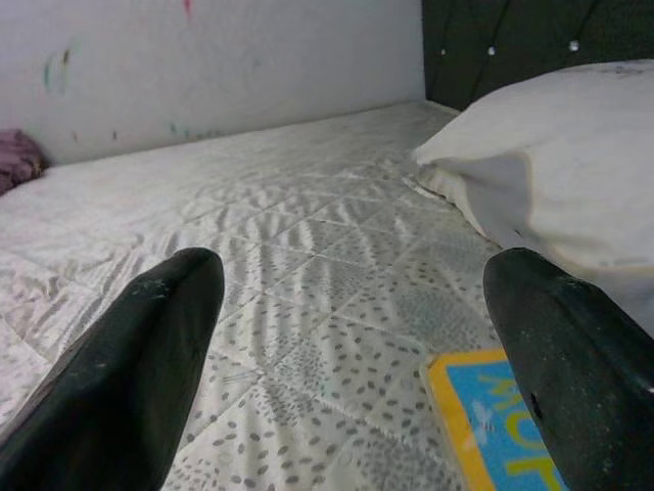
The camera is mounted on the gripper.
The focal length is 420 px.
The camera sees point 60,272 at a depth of 61.0 cm.
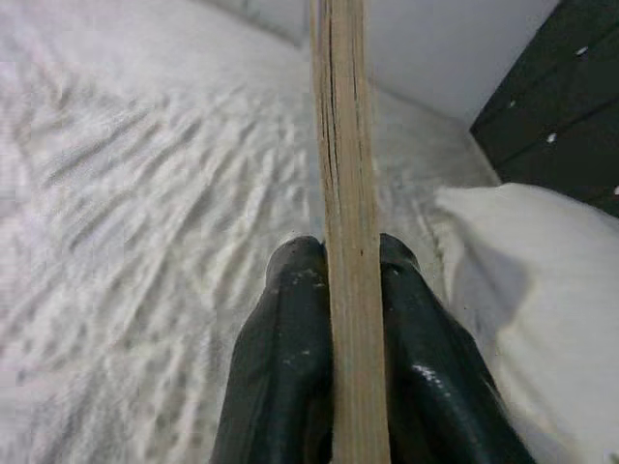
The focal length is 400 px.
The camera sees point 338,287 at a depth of 6.3 cm.
